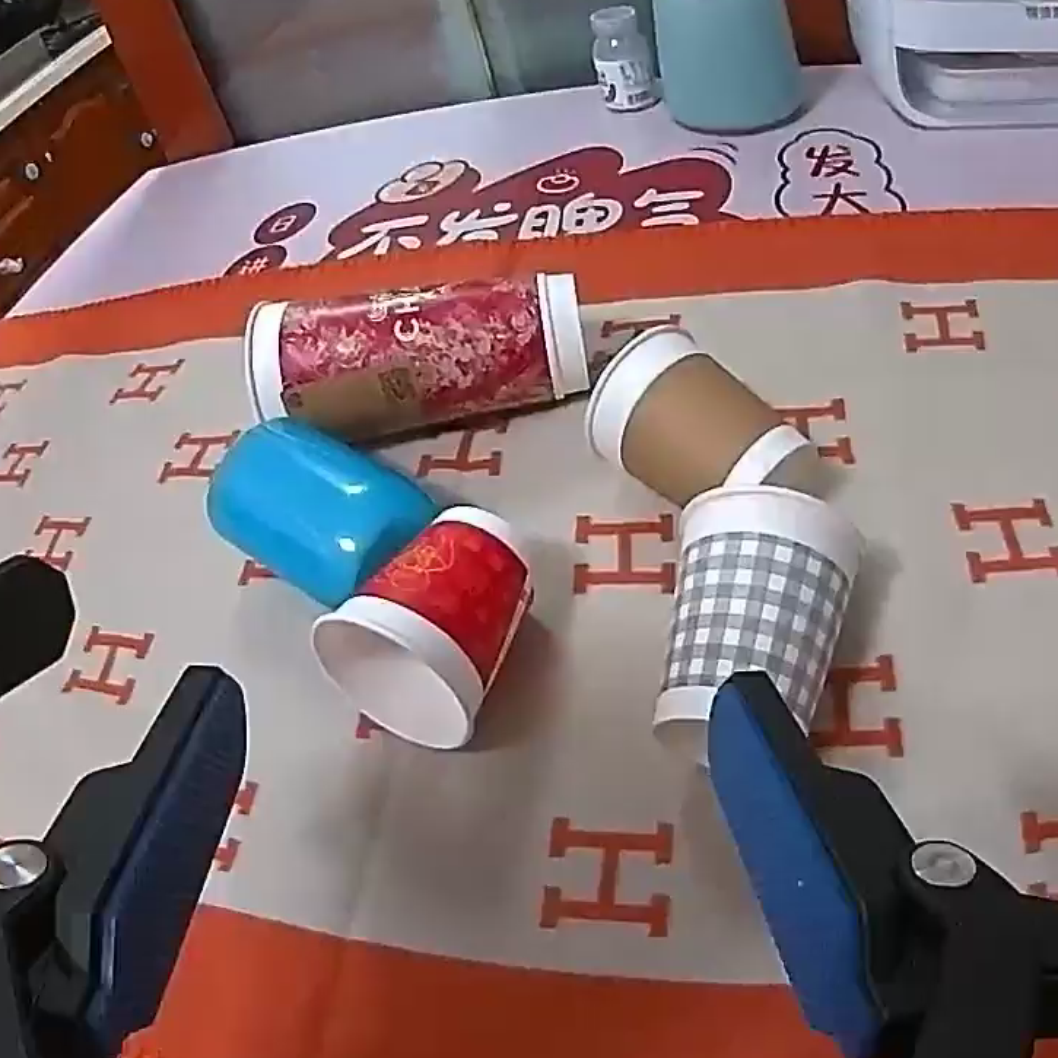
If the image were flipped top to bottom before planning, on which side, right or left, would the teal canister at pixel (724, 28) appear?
right
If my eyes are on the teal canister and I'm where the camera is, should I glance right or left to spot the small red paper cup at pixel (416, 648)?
left
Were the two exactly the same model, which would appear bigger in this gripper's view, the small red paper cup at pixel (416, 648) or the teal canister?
the small red paper cup
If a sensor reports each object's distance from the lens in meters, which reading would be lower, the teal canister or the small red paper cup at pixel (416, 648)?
the small red paper cup
